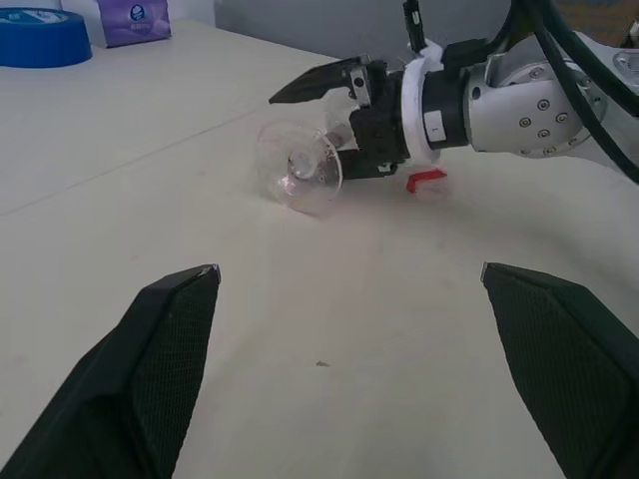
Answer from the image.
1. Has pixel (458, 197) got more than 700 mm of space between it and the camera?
No
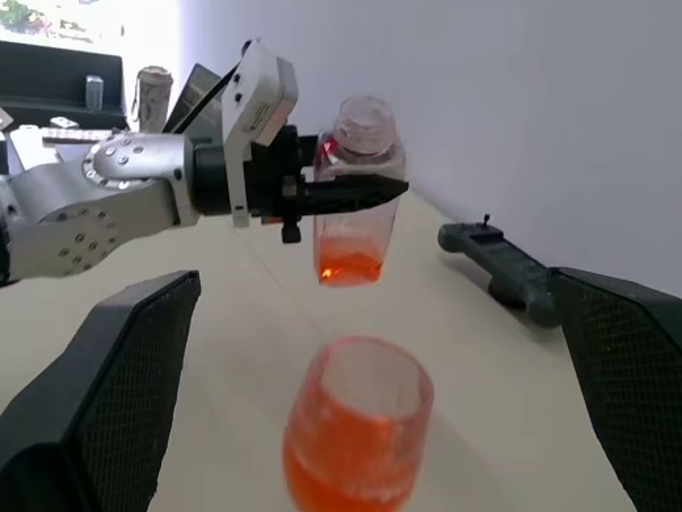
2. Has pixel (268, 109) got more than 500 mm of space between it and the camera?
No
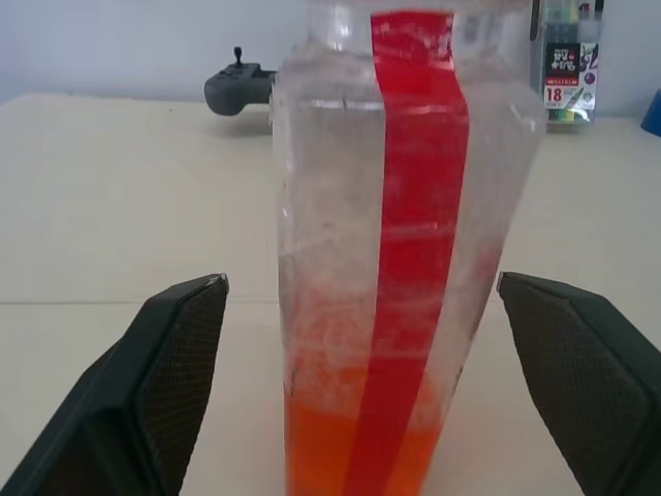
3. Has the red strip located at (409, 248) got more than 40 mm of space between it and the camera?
Yes
